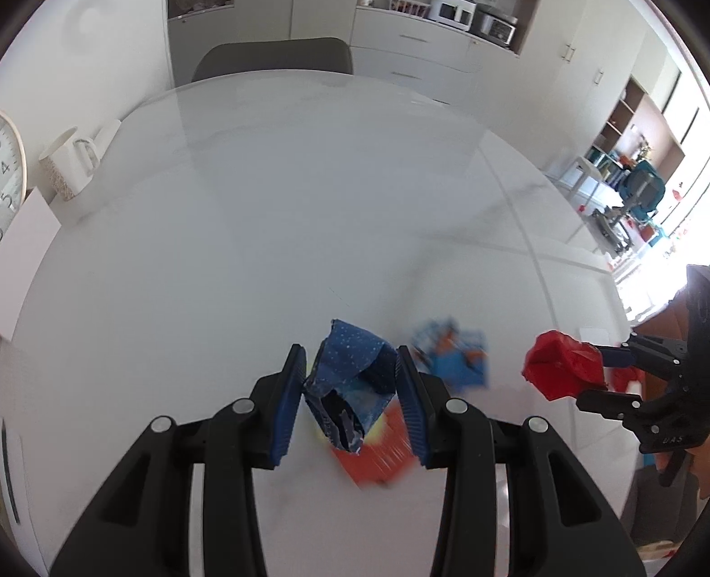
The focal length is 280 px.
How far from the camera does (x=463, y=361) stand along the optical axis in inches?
7.86

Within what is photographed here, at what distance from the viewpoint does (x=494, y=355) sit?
0.791 feet

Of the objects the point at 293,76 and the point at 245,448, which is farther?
the point at 293,76

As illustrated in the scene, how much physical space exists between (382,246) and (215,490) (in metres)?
0.27

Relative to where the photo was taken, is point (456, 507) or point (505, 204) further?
point (505, 204)

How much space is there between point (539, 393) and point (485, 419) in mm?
232

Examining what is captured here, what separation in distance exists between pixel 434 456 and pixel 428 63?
7.178 ft

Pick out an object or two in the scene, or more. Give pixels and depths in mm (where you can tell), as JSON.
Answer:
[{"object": "grey chair", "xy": [272, 58], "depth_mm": 568}, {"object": "white mug", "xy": [68, 164]}, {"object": "crumpled dark blue wrapper", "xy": [353, 388], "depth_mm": 94}, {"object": "light blue packet", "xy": [457, 361], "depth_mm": 190}, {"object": "white round table", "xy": [263, 212], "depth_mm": 287}]

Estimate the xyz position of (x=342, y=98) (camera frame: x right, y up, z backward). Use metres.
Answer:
(-0.024, 0.394, -0.482)

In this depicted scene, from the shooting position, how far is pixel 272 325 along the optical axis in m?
0.23

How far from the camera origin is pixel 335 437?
0.10m

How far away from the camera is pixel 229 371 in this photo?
198 mm

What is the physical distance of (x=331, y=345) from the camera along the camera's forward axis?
101 mm

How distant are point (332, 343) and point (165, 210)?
301mm

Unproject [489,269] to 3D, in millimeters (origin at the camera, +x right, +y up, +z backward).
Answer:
(156, 22, -295)

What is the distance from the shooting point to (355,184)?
0.33 meters

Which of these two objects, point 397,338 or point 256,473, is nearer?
point 256,473

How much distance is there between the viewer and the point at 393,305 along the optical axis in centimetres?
25.2
